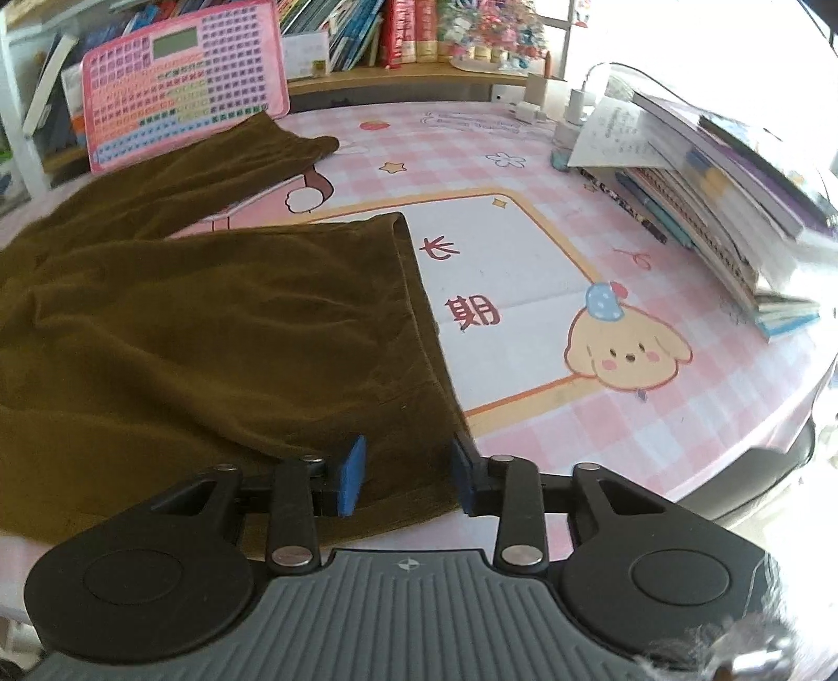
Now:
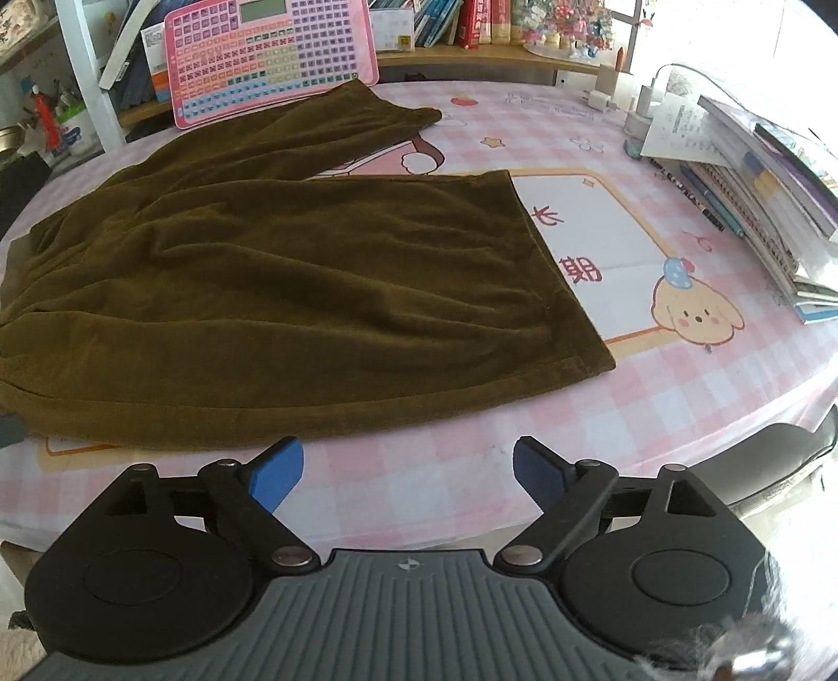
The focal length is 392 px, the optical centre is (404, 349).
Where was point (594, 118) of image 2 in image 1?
[519, 131]
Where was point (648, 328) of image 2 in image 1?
[558, 378]
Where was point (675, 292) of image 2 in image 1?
[600, 326]
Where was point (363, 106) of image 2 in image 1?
[264, 140]
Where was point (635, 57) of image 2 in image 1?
[568, 63]
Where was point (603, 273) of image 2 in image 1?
[502, 313]
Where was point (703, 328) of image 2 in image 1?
[636, 369]
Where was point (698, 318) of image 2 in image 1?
[629, 357]
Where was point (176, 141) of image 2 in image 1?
[84, 189]
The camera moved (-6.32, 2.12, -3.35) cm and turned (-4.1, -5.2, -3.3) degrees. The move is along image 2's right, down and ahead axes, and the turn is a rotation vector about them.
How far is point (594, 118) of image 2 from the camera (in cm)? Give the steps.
Match in image 1: (519, 131)
Lens distortion: too large to triangulate
Depth ≈ 44.7 cm
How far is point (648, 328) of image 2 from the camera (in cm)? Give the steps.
Match in image 1: (558, 378)
Lens distortion: too large to triangulate
Depth ≈ 22.6 cm
